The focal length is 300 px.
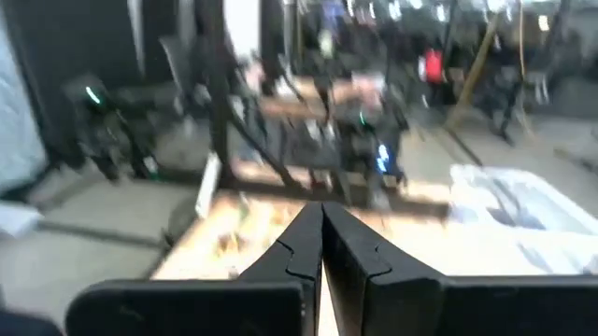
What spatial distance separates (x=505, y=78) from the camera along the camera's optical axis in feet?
13.480

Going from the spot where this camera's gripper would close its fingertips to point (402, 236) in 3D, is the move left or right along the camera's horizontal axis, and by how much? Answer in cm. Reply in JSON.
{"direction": "right", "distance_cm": 22.3}

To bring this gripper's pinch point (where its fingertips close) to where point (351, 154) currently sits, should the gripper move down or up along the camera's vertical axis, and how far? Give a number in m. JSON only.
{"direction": "up", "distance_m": 0.041}

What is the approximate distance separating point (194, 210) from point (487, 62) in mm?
4556

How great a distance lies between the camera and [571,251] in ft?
1.523

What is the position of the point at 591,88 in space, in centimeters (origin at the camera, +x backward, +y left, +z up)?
(-417.6, -408.9, 106.5)

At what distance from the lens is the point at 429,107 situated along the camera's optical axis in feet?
14.018

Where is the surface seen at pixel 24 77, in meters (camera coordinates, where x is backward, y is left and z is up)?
(-2.081, 1.896, 0.609)

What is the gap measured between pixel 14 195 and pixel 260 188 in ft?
6.908

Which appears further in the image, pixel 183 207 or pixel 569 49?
pixel 569 49

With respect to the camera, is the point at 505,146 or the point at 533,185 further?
the point at 505,146

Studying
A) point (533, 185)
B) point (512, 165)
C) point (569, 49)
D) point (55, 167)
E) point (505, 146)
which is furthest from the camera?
point (569, 49)

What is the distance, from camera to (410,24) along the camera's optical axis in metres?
3.879

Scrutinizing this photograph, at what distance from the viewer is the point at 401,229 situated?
70.2 centimetres

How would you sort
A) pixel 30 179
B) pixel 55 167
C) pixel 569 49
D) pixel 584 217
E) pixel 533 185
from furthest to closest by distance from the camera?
pixel 569 49 → pixel 55 167 → pixel 30 179 → pixel 533 185 → pixel 584 217

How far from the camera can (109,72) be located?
9.152ft

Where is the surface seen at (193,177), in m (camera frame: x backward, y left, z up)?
(-0.856, 0.294, -0.037)

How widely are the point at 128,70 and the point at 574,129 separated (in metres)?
5.826

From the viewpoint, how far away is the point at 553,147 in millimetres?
3577

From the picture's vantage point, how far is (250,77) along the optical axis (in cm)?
191.3

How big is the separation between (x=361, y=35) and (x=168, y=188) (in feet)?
11.963

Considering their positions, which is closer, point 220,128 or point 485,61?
point 220,128

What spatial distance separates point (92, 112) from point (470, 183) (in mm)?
890

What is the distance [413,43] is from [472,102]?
1.209 metres

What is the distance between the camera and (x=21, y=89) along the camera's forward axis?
2.065m

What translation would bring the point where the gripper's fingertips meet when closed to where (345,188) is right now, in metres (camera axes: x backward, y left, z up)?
(-0.668, -0.110, -0.041)

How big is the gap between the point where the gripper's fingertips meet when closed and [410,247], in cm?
60.1
